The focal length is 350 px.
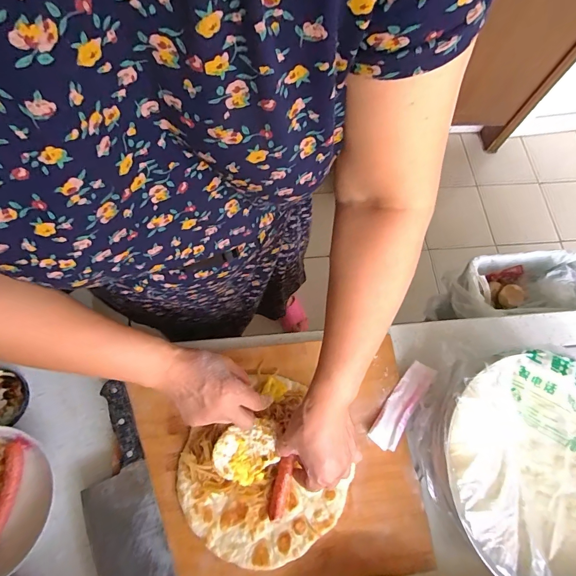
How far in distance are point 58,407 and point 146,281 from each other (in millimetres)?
287

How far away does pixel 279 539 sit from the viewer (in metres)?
0.427

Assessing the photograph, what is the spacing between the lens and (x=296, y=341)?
53.1 centimetres

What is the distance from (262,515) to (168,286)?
0.309 meters

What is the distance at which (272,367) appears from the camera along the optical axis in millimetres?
501

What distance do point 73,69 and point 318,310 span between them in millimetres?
1190

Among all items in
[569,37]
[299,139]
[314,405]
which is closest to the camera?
[299,139]

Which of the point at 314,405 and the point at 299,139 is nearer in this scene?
the point at 299,139

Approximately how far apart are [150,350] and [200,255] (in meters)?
0.143

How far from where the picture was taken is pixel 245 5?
146 mm

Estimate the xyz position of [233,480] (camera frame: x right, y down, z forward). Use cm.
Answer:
(-6.6, 23.5, 42.6)

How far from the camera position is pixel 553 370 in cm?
43.8

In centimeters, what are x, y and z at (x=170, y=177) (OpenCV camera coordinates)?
(-7.8, -7.3, 23.0)

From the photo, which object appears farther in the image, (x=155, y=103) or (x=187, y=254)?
(x=187, y=254)

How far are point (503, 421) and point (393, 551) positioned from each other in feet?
0.697

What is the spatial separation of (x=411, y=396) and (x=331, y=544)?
0.705 ft

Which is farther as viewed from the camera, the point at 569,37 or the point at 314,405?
the point at 569,37

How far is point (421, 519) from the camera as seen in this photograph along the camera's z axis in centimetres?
45.1

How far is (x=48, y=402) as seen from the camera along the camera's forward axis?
19.27 inches

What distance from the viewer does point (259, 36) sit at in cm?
15.3

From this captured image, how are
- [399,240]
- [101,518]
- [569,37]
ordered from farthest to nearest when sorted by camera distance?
[569,37] > [101,518] > [399,240]

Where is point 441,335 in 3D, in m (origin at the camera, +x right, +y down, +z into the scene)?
(0.234, 0.072, 0.531)

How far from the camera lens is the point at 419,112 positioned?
21.5cm
